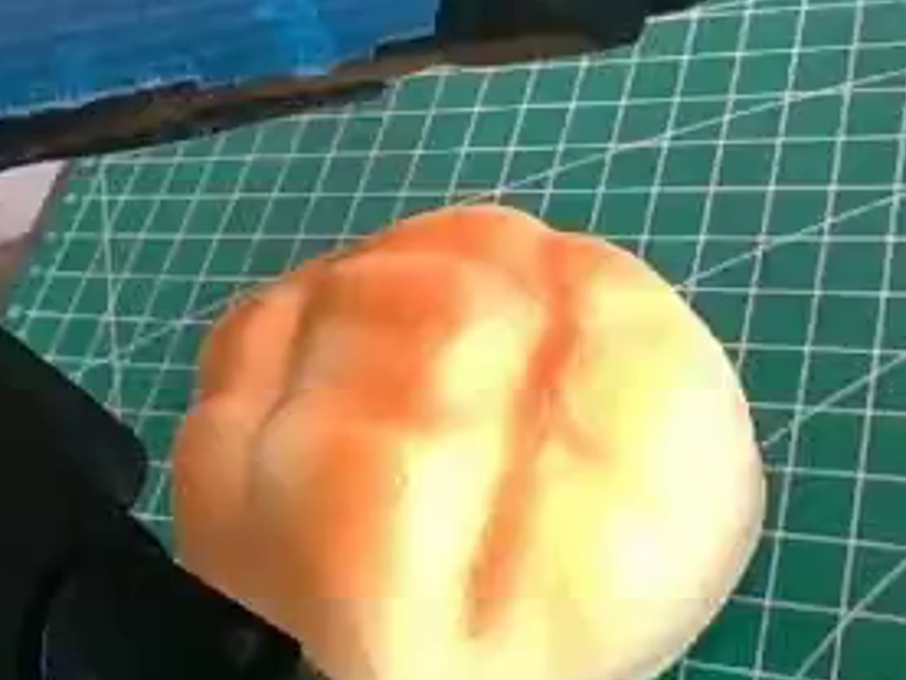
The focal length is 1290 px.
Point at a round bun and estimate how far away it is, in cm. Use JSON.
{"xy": [472, 465], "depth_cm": 15.0}
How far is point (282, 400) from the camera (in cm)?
16.2
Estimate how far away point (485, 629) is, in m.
0.15
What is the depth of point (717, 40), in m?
0.23
